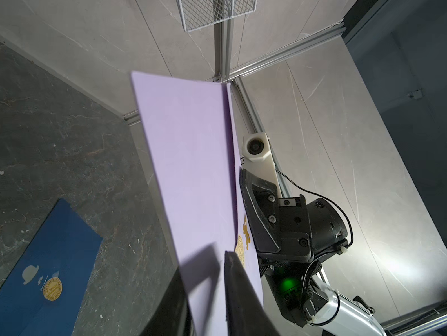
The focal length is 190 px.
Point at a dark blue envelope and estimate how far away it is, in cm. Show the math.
Pixel: (43, 261)
Edge pixels: (14, 266), (80, 309)
Apparent size = sqrt((80 - 14)**2 + (309 - 266)**2) = 79 px
True size ~ 10.7 cm
Distance = focal length * true size / apparent size = 190 * 10.7 / 79 = 25.7 cm
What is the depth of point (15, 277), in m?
0.21
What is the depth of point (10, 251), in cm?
21.7
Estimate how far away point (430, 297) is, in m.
0.64
